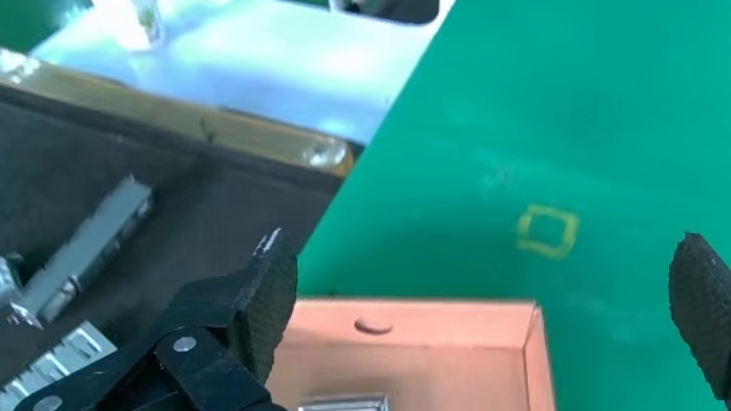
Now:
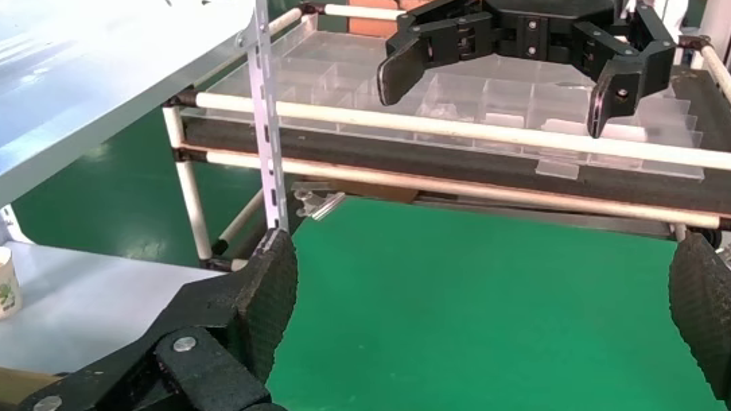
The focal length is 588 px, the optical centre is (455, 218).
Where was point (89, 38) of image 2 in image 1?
out of view
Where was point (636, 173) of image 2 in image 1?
out of view
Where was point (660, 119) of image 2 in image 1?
out of view
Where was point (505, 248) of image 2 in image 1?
out of view
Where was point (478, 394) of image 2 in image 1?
out of view
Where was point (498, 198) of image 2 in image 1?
out of view
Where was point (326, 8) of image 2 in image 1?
out of view
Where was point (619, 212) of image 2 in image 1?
out of view
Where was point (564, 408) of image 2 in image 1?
out of view
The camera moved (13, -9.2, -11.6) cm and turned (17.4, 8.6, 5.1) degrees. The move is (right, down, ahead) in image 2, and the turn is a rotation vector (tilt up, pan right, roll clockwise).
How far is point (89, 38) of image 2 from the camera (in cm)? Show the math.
In image 1: out of view, so can't triangulate
Depth ≈ 57.2 cm
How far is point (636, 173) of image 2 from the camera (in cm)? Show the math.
In image 1: out of view, so can't triangulate
Depth ≈ 101.4 cm
